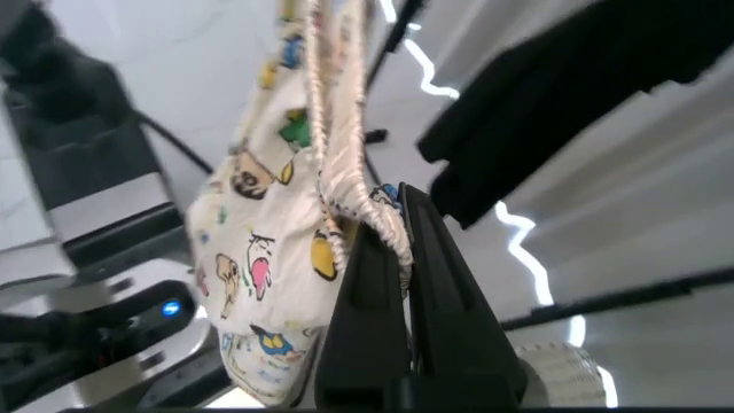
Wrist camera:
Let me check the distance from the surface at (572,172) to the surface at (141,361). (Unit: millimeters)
1131 mm
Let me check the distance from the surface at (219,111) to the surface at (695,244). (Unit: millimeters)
1344 mm
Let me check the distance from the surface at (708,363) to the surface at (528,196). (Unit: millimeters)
616 mm
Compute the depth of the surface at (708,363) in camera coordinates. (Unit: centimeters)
90.1 cm
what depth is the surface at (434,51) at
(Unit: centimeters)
144.7 cm
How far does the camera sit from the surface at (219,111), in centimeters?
119.1 cm
